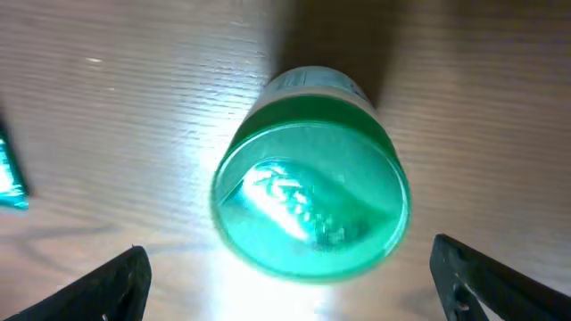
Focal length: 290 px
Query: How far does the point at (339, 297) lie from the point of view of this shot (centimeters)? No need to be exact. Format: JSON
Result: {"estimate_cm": 23}
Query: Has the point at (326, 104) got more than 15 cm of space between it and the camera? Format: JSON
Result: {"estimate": false}
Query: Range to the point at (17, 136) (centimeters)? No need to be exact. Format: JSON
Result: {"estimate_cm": 19}
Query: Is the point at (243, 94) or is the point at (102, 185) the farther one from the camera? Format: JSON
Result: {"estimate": "point at (102, 185)"}
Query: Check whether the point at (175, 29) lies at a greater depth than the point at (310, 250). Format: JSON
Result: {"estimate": true}
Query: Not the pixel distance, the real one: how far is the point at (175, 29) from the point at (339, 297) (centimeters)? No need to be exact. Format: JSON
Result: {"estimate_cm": 22}
